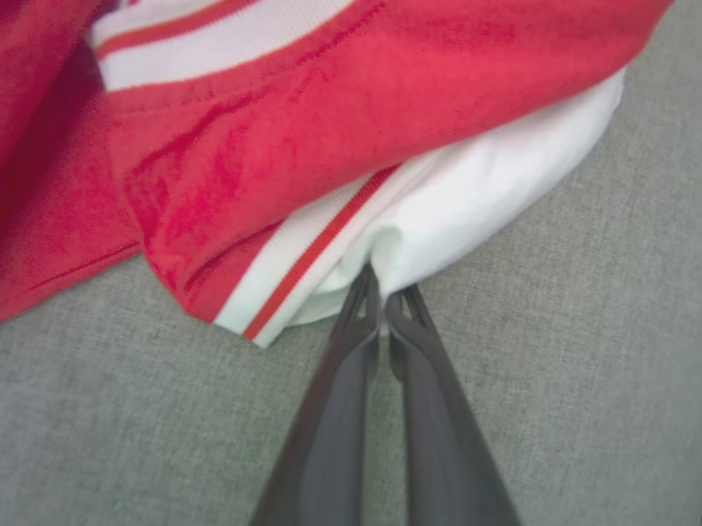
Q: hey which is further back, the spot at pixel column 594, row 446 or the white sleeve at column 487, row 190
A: the spot at pixel column 594, row 446
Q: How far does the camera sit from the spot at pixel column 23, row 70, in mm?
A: 76 millimetres
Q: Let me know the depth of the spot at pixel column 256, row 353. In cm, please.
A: 10.6 centimetres
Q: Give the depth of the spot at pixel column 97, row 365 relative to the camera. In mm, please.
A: 102 millimetres
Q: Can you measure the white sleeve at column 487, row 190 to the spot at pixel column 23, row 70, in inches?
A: 4.4 inches
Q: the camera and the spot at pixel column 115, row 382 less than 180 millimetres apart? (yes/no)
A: yes
